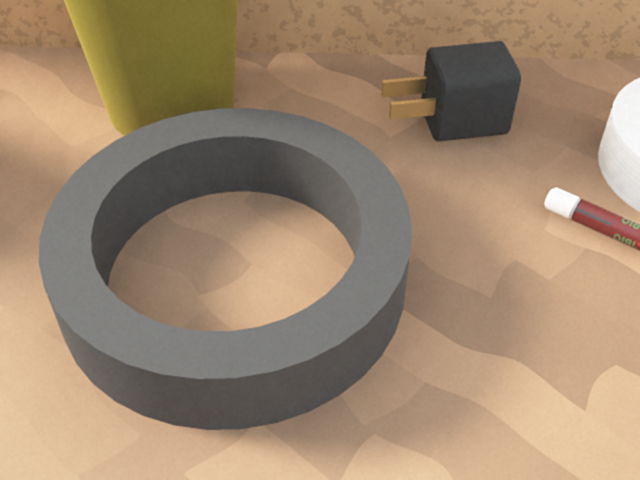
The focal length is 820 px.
<question>depth of the plug at pixel (461, 91)
Use millimetres.</question>
<answer>275</answer>
<question>Compute the depth of the surface at (248, 49) in camera coordinates. Use millimetres.</question>
<answer>331</answer>
<question>Depth estimate for the surface at (454, 421), please. Use millimetres.</question>
<answer>217</answer>
